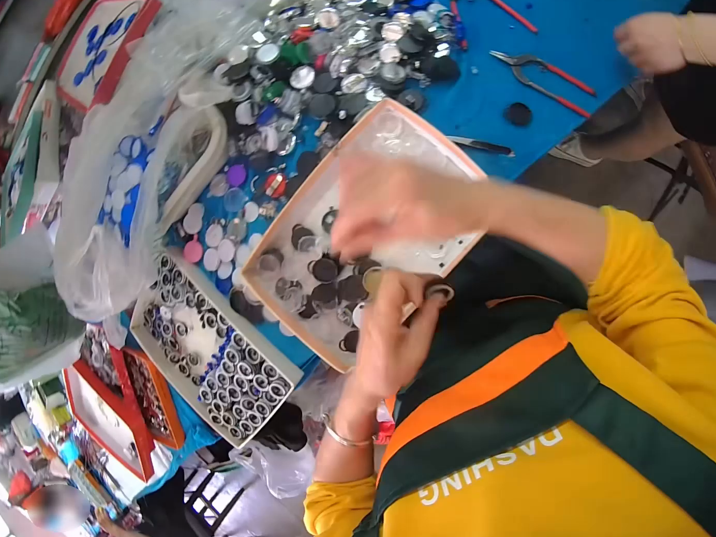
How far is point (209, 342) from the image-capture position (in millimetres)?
451

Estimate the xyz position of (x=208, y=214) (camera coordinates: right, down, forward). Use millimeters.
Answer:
(-224, -82, 432)

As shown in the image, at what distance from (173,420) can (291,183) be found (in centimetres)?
48.7

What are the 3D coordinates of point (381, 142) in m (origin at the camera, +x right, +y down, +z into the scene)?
(0.026, -0.155, 0.368)

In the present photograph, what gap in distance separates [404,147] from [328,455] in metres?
0.37

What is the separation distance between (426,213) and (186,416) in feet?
1.87

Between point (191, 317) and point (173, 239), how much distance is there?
0.13 m

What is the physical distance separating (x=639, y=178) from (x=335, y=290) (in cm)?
105.7

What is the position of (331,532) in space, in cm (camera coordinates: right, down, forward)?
(-3.5, 26.1, 23.6)

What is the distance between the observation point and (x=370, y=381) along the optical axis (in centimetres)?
26.3

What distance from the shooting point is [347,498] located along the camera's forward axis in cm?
28.0

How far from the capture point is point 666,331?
156 mm

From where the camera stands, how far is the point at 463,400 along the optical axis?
0.24 meters

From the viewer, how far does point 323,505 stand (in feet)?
0.92

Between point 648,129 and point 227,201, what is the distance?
0.82 m

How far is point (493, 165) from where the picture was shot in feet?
1.15

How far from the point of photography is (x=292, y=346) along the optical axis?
43.3 centimetres

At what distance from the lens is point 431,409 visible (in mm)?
261
